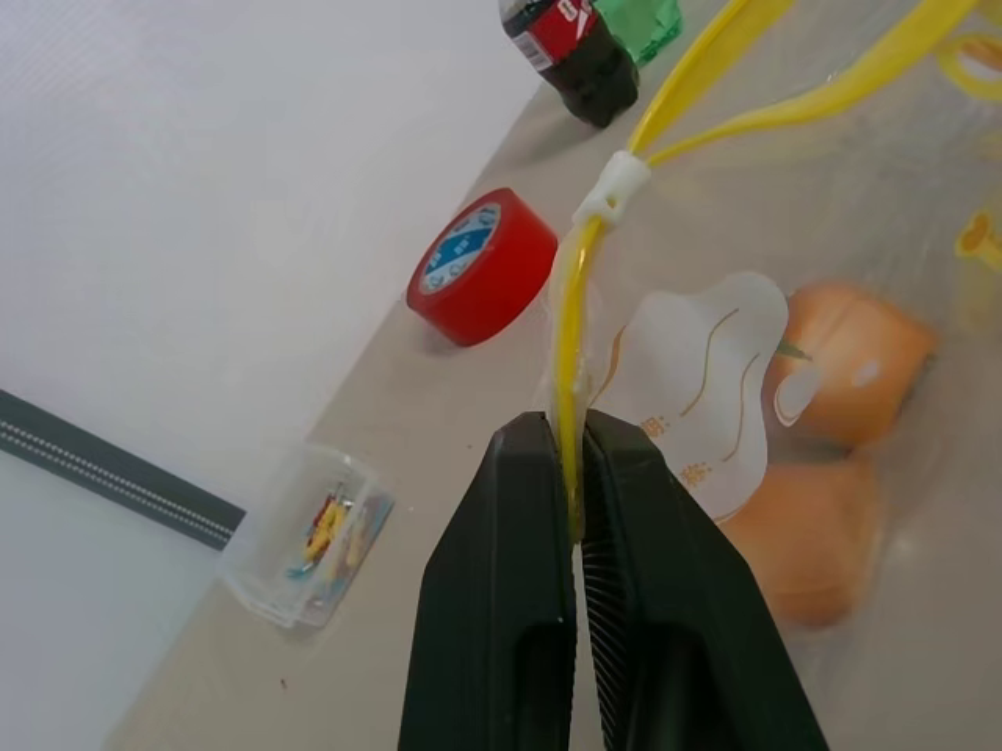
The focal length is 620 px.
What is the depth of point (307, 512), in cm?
43.5
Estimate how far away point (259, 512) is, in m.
0.447
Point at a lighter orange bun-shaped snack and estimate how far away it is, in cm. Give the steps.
Position in the image: (868, 348)
Opposite edges: (810, 433), (874, 297)
Size in pixels = √((874 - 810)² + (433 - 297)²) = 150 px
Physical size ≈ 4.3 cm
Distance from the camera = focal length × physical size / size in pixels = 620 × 4.3 / 150 = 17.8 cm
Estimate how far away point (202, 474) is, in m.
0.704
